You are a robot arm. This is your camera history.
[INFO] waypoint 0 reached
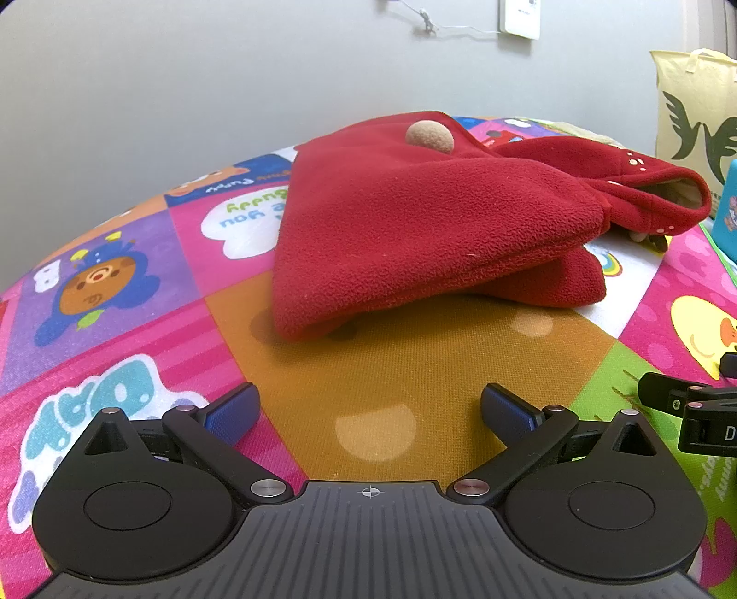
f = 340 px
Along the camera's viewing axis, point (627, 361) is 165 mm out.
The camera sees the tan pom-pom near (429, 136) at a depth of 288 mm.
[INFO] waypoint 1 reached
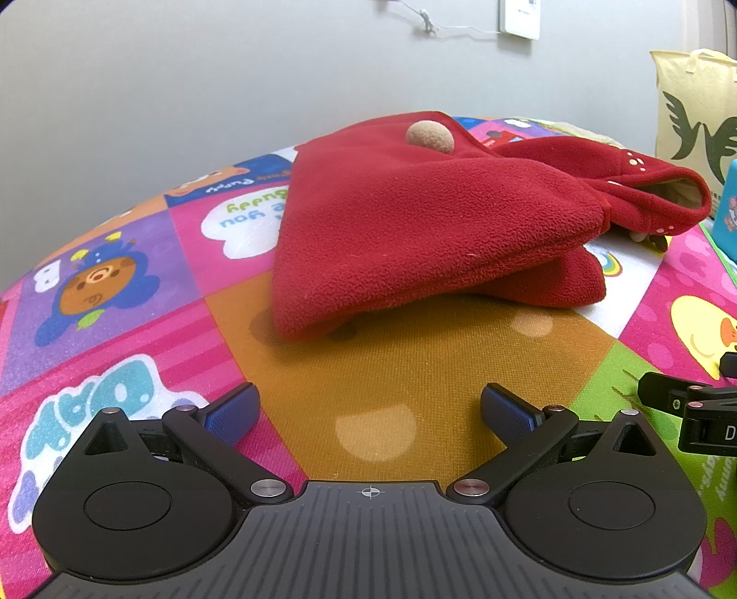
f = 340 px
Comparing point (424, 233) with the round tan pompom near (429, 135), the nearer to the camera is point (424, 233).
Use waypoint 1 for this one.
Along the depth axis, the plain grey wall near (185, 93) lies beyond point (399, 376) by 504 mm.
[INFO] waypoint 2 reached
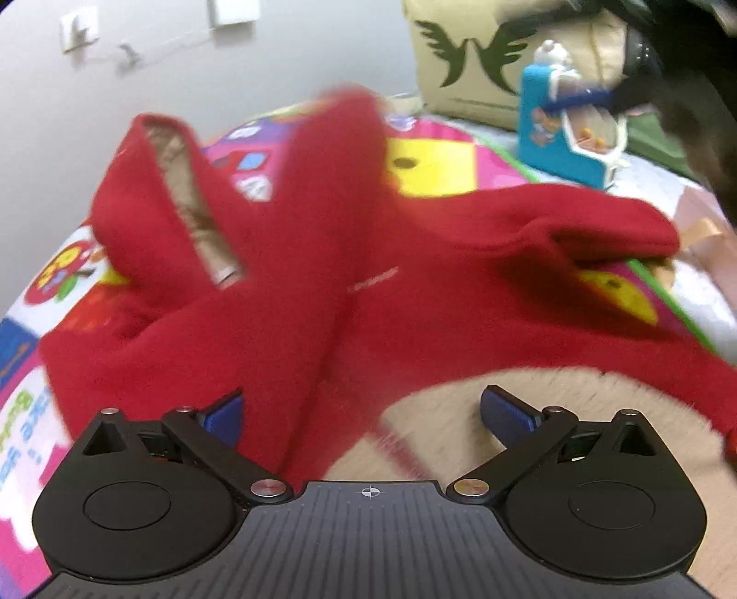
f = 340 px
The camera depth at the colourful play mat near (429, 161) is 373 mm.
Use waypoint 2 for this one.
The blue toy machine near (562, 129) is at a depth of 395 mm.
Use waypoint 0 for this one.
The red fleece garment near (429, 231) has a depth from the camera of 158 mm.
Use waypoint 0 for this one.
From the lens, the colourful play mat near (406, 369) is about 168 mm away.
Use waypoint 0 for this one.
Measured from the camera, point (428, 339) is 185 mm away.
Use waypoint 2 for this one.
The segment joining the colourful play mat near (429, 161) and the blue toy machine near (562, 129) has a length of 230 mm.
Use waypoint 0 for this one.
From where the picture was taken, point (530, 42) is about 749 mm away.
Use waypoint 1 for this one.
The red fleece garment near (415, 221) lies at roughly 163 mm from the camera.
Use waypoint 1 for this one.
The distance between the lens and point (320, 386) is 160 mm.
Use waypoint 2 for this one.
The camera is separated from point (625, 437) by 73 mm.
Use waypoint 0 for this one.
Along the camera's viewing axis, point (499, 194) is 155 mm out.
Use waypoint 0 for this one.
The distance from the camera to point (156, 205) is 364 mm.
